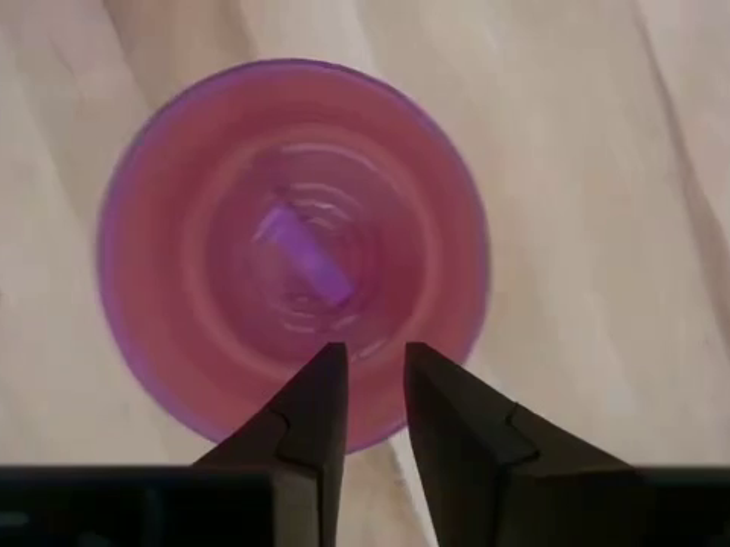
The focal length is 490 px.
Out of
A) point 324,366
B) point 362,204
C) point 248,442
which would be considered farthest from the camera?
point 362,204

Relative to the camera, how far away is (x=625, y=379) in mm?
192

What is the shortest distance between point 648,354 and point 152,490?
0.199 metres

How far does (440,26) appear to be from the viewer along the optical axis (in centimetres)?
18.5

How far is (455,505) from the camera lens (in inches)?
3.12

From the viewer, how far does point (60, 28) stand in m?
0.193

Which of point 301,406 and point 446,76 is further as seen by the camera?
point 446,76

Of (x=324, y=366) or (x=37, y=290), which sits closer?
(x=324, y=366)

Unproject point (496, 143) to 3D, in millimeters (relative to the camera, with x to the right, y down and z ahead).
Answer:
(49, -49, 187)

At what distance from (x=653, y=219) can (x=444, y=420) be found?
5.74 inches

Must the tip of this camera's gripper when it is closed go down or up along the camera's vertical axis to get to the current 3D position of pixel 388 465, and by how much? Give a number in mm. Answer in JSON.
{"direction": "down", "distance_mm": 59}

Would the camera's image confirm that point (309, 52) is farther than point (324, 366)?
Yes

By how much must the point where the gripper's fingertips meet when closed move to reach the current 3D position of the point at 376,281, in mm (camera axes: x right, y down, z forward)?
(0, -16, 66)

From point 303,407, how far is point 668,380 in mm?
173

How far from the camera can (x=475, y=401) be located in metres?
0.078

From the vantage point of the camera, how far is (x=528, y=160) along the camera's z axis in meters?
0.187

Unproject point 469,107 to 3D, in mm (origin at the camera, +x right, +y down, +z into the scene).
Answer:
(39, -62, 187)

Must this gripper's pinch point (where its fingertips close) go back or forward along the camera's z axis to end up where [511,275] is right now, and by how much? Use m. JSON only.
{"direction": "forward", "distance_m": 0.082}

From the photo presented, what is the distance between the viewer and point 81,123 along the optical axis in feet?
0.642

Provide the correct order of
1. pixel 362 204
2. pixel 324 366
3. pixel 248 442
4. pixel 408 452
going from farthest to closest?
pixel 408 452, pixel 362 204, pixel 324 366, pixel 248 442

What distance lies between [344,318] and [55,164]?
0.139m

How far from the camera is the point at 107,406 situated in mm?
205

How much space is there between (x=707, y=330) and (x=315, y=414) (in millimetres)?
179

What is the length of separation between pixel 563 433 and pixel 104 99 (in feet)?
0.676

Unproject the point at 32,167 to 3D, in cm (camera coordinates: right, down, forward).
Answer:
(-14.0, -4.5, 19.8)

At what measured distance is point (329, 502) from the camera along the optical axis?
78 mm

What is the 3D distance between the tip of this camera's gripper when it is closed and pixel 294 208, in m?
0.079
